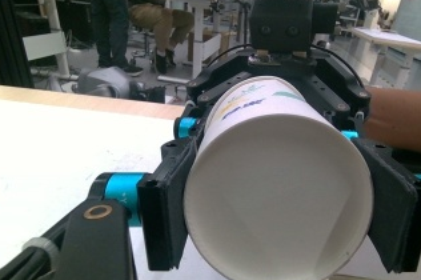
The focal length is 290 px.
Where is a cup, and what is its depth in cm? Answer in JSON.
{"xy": [277, 189], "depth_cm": 8.3}
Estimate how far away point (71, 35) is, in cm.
302.7
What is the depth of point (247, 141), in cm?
7.9
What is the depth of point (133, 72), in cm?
277.2
